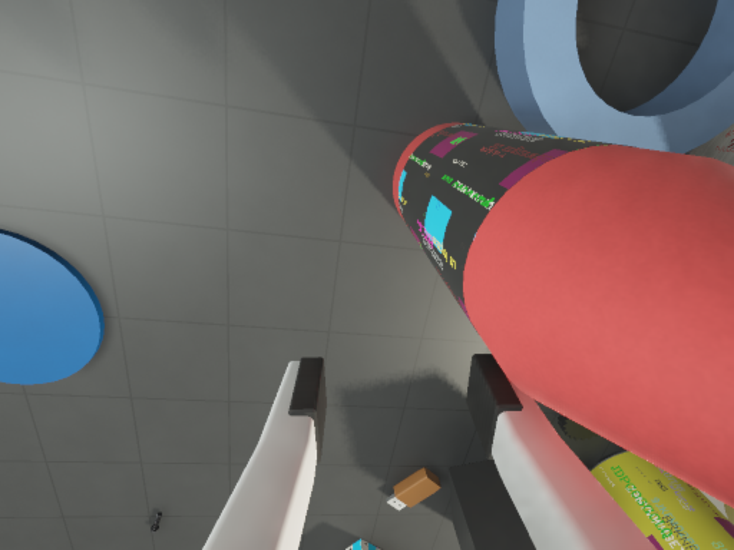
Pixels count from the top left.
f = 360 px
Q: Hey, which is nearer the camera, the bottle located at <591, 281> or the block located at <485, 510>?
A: the bottle
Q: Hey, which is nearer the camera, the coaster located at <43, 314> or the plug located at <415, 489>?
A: the coaster
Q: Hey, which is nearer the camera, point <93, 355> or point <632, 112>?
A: point <632, 112>
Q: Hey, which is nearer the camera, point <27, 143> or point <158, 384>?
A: point <27, 143>
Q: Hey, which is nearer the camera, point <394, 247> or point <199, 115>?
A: point <199, 115>
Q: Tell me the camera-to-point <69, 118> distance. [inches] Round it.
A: 6 inches
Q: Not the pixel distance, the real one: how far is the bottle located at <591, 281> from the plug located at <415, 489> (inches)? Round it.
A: 10 inches
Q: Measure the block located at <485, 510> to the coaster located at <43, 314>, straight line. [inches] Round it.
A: 11 inches
